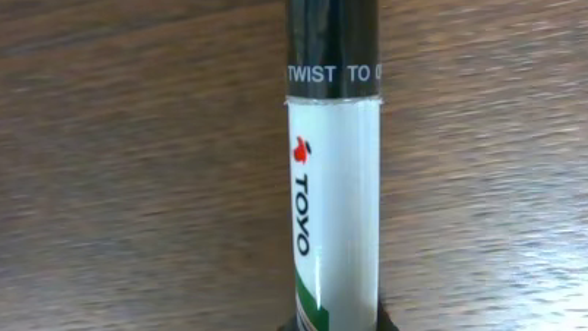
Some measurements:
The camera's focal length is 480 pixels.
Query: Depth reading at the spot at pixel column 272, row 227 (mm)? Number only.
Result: 94
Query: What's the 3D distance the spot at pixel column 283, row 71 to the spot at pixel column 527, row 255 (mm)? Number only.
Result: 59
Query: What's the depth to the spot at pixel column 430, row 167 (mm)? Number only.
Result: 88
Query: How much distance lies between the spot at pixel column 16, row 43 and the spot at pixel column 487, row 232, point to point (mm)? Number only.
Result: 95
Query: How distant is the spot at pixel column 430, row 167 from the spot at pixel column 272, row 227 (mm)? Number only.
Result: 33
